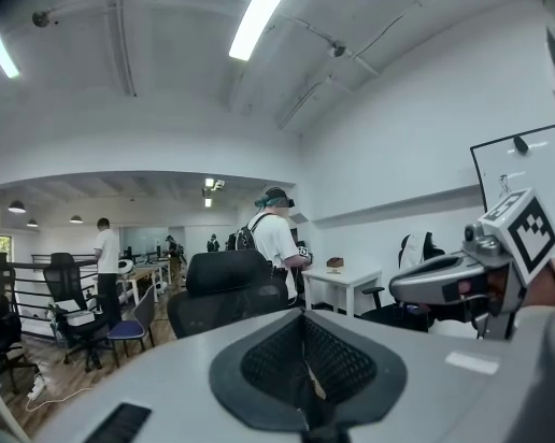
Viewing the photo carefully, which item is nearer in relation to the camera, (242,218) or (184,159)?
(184,159)

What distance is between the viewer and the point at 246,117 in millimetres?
2465

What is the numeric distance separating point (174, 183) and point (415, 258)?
19.719 feet

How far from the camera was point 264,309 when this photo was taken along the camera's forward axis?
0.67 meters

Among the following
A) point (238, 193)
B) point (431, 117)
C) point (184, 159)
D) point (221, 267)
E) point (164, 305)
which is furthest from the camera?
point (238, 193)

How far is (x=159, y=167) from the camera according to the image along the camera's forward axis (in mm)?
1903

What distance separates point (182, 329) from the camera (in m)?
0.51

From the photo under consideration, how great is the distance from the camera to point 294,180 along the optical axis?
106.07 inches

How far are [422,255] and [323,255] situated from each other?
1.56 metres

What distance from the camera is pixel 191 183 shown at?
4.83m

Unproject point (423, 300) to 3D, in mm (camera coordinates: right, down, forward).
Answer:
(152, 83, 120)

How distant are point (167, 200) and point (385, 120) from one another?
5.98 metres

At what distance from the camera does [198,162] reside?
2.12 meters

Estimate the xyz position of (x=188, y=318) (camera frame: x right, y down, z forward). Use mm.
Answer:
(-352, 369, 536)

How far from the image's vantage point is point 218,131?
7.450 feet

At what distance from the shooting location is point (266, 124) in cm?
259.4

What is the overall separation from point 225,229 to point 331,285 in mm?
4153

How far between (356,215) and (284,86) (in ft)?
6.93

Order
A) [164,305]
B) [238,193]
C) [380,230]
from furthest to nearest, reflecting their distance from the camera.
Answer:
[238,193]
[164,305]
[380,230]

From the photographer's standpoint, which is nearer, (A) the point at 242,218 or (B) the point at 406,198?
(B) the point at 406,198

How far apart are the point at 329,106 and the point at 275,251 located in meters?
2.37

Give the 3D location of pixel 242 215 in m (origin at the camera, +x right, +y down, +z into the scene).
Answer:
(-1.197, -0.206, 5.544)

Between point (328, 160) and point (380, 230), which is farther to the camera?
point (328, 160)
